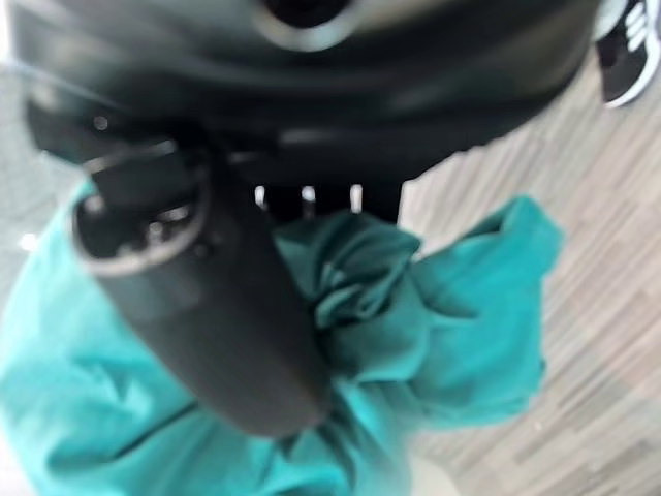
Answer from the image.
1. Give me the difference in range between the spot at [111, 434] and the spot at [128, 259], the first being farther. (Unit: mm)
35 mm
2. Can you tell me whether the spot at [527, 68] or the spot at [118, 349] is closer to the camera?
The spot at [527, 68]
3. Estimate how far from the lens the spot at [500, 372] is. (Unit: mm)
101 mm
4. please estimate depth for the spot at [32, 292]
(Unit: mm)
91 mm
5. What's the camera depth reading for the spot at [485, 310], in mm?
99 mm
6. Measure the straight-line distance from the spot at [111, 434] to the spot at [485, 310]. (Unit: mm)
116 mm
